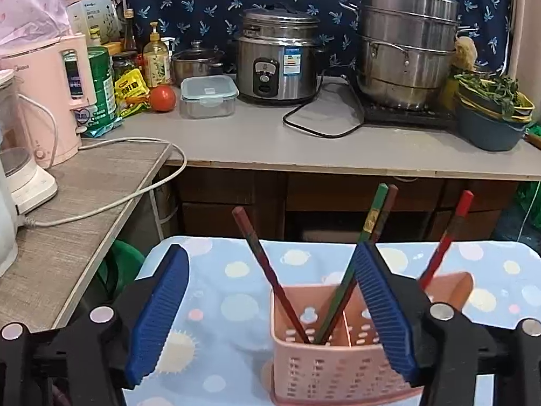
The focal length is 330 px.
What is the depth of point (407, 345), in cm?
6.5
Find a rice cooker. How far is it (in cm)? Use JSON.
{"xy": [279, 49], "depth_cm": 84.0}
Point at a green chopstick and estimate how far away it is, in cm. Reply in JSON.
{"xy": [339, 298], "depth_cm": 25.6}
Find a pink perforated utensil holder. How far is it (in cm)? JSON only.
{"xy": [345, 373], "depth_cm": 22.9}
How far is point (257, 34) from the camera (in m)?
0.845
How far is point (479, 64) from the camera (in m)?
0.967
